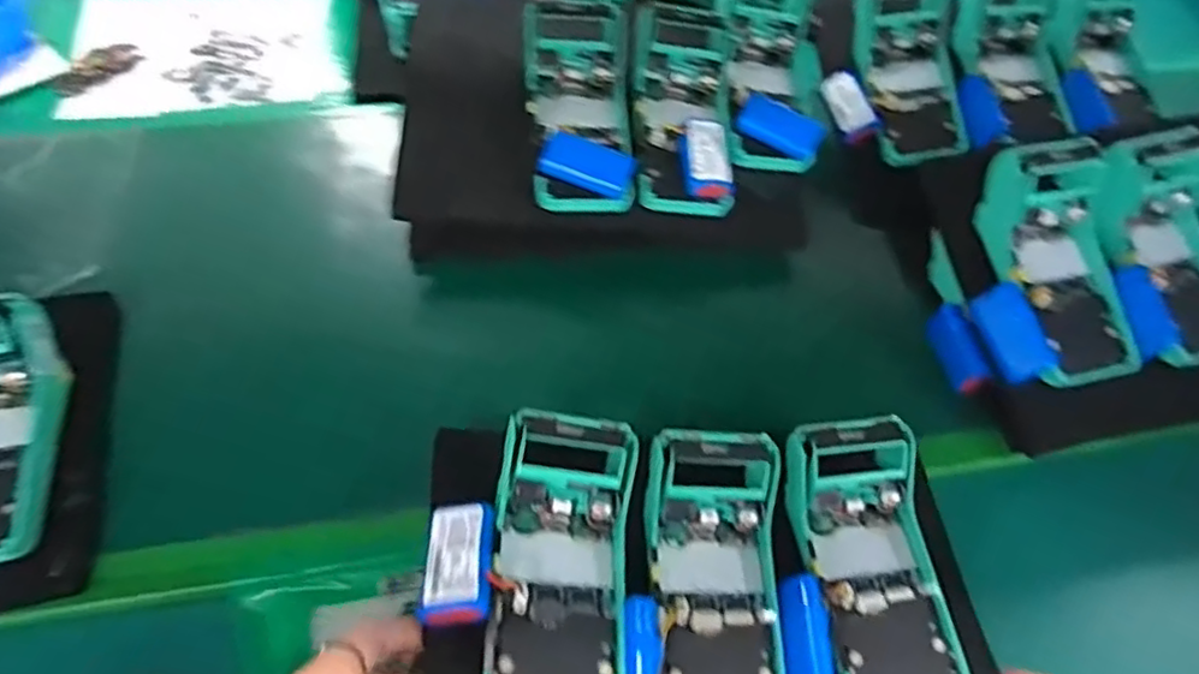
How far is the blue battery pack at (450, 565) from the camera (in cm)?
39.7
